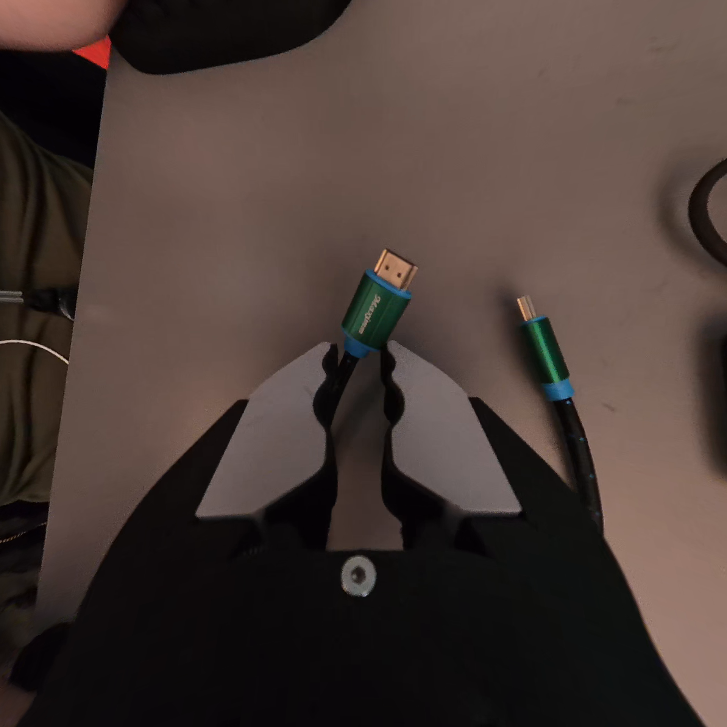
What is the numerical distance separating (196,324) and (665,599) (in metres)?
0.257

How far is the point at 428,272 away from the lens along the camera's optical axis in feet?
0.486

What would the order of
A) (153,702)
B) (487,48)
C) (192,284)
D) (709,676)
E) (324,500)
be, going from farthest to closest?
1. (192,284)
2. (487,48)
3. (709,676)
4. (324,500)
5. (153,702)

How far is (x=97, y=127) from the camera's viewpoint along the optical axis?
360 mm

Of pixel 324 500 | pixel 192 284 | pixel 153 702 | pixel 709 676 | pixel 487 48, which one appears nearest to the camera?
pixel 153 702

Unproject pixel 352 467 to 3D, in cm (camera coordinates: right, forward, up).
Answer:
(-0.6, 15.6, -5.3)

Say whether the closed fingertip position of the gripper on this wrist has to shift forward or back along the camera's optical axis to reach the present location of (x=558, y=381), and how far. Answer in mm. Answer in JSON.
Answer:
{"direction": "back", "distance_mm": 31}

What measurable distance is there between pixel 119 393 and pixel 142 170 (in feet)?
0.498

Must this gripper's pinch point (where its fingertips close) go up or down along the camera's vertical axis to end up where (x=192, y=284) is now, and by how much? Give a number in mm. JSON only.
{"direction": "up", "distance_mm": 42}

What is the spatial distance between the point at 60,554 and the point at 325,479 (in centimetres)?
27.4

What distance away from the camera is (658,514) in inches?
4.63

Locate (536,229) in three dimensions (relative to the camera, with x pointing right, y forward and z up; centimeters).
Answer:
(7.6, 13.4, 5.9)

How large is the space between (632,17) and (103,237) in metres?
0.313

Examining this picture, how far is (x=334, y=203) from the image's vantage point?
164 millimetres

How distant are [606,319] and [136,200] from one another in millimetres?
285

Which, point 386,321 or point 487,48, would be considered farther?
point 487,48

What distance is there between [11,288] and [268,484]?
0.943ft

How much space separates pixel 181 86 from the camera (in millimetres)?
201

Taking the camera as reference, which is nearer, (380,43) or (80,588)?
(380,43)

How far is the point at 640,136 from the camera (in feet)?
0.406

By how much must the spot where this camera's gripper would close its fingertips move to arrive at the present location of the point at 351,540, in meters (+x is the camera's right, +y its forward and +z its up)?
(-0.005, 0.009, -0.097)

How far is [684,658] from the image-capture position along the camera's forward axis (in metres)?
0.113

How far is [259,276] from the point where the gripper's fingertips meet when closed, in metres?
0.079

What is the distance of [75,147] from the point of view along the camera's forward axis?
0.355m

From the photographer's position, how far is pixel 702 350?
0.116 metres

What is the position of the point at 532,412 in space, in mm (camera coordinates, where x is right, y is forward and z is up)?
(73, 132, -21)

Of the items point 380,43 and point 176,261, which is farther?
point 176,261
